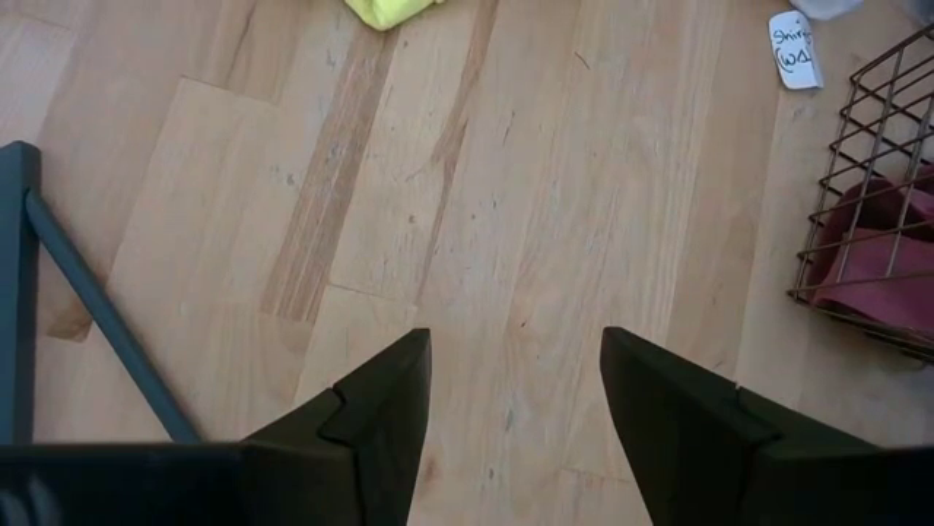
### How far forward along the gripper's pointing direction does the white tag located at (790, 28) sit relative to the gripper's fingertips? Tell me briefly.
Roughly 24.0 cm.

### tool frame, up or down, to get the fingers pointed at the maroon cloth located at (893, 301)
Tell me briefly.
It's down in the gripper's frame.

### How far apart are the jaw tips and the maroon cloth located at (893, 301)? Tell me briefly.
roughly 24.8 cm

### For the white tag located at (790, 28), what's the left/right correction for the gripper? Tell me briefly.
Roughly 19.7 cm to the right.

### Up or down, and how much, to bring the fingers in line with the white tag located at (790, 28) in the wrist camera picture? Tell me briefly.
Nudge it 9.2 cm up.

